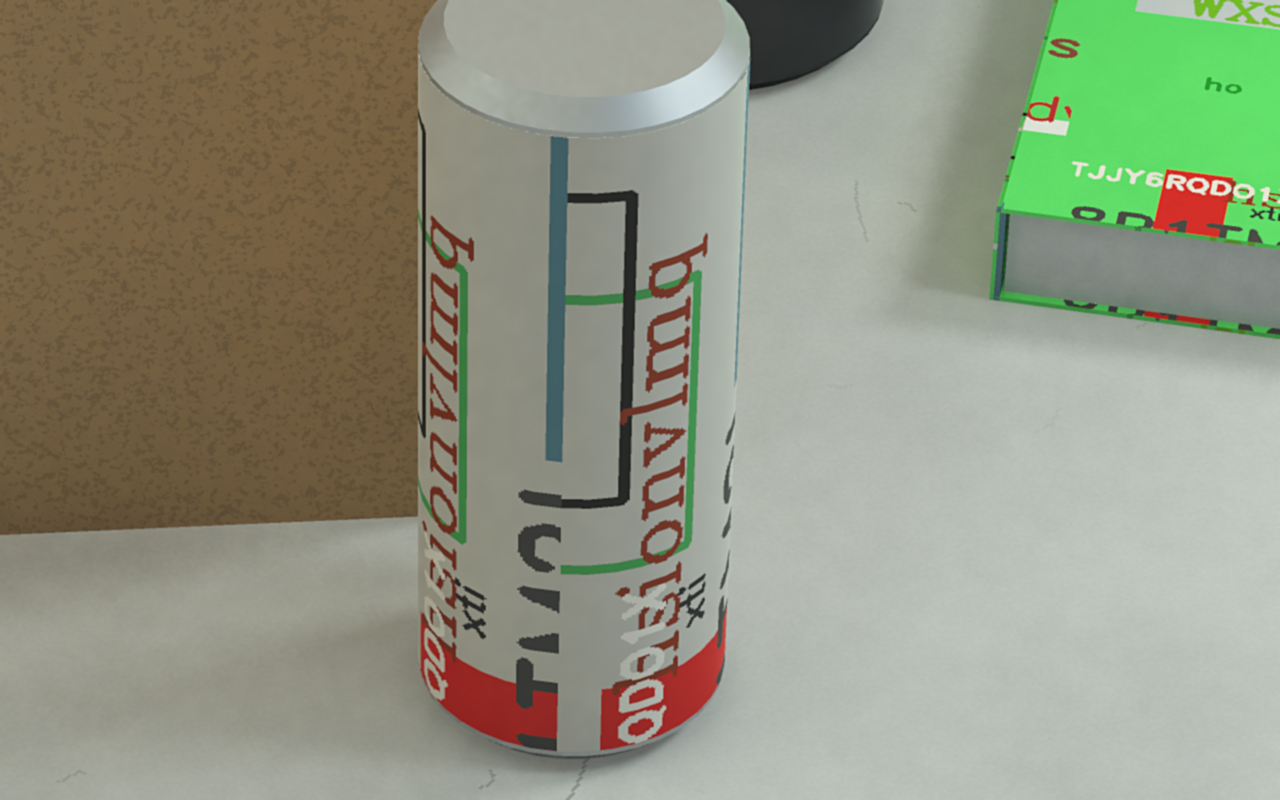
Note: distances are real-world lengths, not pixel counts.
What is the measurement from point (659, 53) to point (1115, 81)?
0.739 feet

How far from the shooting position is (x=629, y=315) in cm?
85.9

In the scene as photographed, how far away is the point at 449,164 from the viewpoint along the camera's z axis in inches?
33.56

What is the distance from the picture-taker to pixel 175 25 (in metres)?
0.904

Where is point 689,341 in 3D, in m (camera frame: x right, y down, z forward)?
(0.008, -0.009, 0.869)

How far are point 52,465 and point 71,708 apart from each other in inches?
2.06

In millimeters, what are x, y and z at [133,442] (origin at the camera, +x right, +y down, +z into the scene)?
(-90, 8, 954)

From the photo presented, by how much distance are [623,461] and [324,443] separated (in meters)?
0.099

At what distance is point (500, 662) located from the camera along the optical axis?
90.2 cm

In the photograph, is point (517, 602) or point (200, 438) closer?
point (517, 602)

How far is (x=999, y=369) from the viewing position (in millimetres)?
1012

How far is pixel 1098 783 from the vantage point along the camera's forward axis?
915mm

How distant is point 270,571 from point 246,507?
0.049ft

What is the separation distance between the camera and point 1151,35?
106.9cm

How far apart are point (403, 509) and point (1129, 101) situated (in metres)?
0.178

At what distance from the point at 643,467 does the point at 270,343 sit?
0.315 feet

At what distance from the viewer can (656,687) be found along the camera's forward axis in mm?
907

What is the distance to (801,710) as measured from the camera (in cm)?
92.8

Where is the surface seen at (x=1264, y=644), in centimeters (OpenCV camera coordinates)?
(11.0, 4.3, 94.6)

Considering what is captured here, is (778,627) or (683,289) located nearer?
(683,289)
